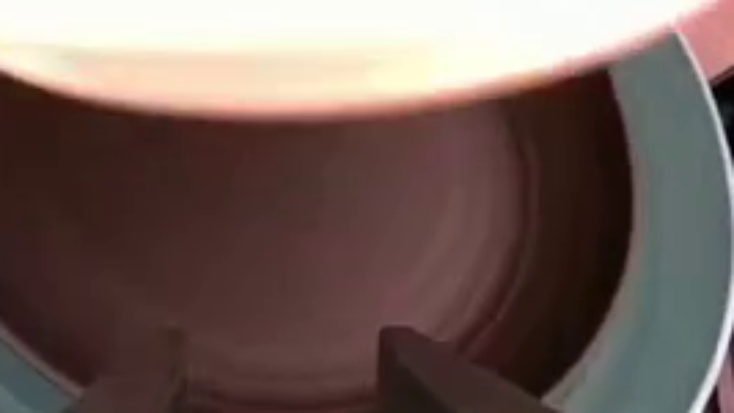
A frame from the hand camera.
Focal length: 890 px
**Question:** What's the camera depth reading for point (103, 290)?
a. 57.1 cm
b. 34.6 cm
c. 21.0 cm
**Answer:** c

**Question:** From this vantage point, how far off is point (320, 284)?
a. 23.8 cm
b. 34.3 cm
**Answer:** a

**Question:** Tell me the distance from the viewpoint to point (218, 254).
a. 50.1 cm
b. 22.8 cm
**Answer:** b

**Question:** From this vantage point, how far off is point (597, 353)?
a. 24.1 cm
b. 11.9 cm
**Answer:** a

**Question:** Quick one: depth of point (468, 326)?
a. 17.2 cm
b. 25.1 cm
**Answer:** b

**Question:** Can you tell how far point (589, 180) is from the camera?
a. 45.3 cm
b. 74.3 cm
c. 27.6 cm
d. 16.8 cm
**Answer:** c

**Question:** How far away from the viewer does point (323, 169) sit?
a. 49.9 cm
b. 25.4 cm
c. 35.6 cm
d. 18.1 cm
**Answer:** b

